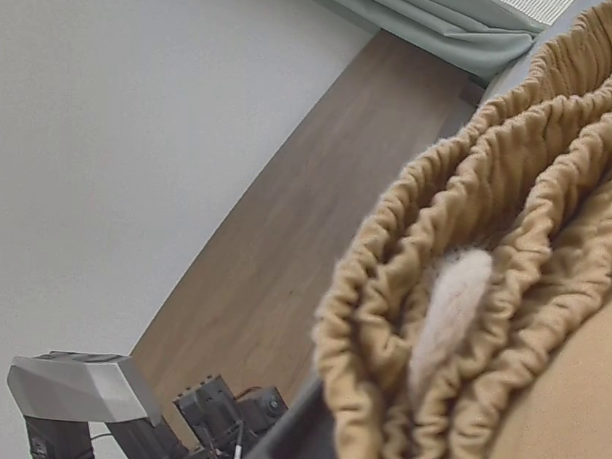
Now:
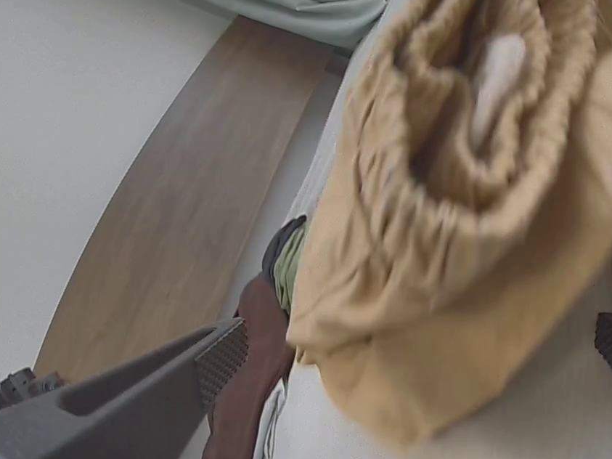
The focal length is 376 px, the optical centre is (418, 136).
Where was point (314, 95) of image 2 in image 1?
[448, 120]
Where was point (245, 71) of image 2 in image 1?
[385, 86]
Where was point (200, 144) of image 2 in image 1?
[338, 151]
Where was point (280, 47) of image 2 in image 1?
[419, 67]
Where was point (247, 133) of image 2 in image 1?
[384, 147]
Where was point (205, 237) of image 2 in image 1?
[335, 242]
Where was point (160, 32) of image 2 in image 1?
[303, 35]
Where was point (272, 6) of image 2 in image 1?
[419, 27]
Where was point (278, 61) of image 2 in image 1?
[416, 80]
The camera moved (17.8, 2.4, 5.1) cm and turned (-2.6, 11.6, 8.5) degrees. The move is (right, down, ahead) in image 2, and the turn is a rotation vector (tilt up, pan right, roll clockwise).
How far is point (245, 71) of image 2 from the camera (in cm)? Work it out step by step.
Same point in image 1: (385, 86)
Lens distortion: too large to triangulate
Depth by eye ~ 117.9 cm
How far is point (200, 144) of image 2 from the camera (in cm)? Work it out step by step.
Same point in image 1: (338, 151)
Lens distortion: too large to triangulate
Depth by eye ~ 99.9 cm
